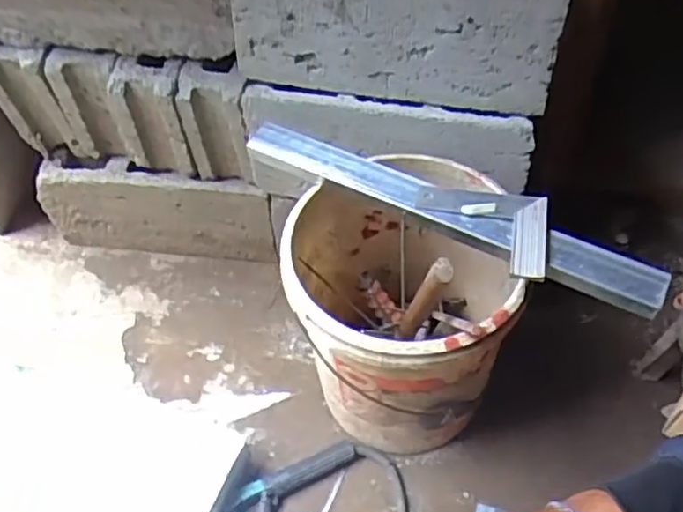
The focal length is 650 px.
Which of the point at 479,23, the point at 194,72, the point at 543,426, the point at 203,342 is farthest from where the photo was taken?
the point at 203,342

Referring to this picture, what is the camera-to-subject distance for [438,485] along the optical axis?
3.117 feet

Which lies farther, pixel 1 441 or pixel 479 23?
pixel 1 441

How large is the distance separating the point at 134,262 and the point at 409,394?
2.113ft

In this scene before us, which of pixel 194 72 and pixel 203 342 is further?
pixel 203 342

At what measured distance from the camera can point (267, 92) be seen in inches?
34.34

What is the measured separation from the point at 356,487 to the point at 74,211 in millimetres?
662

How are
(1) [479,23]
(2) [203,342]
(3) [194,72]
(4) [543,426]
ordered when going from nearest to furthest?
(1) [479,23], (3) [194,72], (4) [543,426], (2) [203,342]

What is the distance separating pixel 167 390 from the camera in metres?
1.064

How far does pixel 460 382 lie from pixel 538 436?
0.286m

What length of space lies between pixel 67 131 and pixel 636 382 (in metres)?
0.991

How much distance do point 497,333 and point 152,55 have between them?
2.010 ft

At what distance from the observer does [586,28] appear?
3.189 ft

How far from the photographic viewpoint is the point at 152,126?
98.9 cm

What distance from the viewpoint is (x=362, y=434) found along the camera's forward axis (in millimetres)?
940

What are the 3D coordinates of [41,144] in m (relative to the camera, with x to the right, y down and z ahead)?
(-0.484, -0.181, 1.093)

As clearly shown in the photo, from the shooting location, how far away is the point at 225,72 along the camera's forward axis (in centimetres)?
92.3

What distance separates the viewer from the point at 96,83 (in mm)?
968

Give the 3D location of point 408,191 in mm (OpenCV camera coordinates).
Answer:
(82, -78, 789)

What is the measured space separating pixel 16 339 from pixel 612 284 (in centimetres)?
95.8

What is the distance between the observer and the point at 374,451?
38.27 inches

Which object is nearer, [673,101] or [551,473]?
[551,473]

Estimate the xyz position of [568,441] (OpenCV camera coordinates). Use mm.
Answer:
(349, 283, 997)
